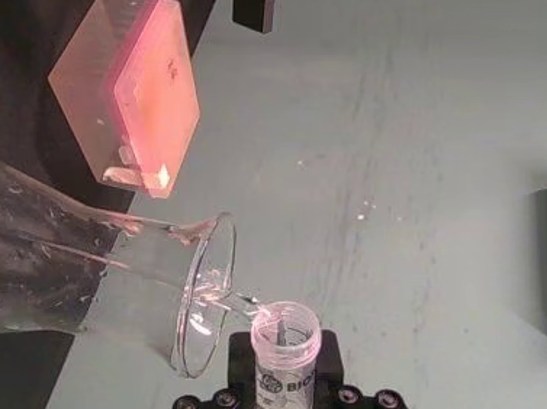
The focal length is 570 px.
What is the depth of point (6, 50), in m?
0.287
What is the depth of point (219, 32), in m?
1.072
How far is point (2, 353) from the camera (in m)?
0.334
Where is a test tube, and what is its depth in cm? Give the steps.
Position in the image: (286, 328)
Edge pixels: (257, 383), (314, 383)
Size in the image = 314 − 257 = 57 px
Actual size ≈ 1.5 cm
Distance from the camera = focal length × actual size / size in the image = 570 × 1.5 / 57 = 15.0 cm
